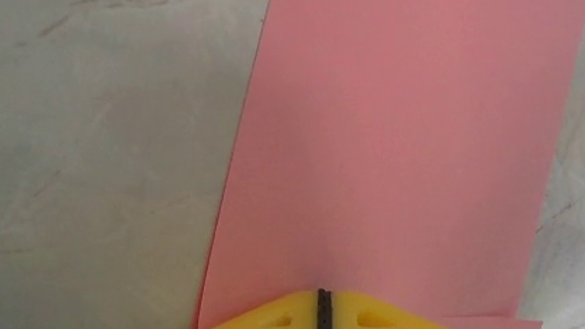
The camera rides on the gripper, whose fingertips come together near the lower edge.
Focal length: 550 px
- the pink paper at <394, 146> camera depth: 4.0 inches.
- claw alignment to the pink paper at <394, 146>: Right by 0.5 inches / up by 0.9 inches.
